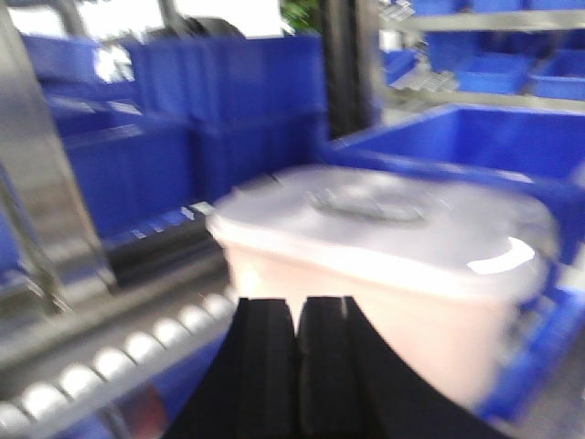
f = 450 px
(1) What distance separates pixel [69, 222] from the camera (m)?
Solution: 0.516m
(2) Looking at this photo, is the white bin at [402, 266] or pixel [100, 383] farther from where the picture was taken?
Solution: pixel [100, 383]
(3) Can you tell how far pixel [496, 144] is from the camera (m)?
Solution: 0.898m
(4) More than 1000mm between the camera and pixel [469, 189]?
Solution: no
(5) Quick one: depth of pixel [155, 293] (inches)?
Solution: 24.1in
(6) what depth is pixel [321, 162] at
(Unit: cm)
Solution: 72.4cm
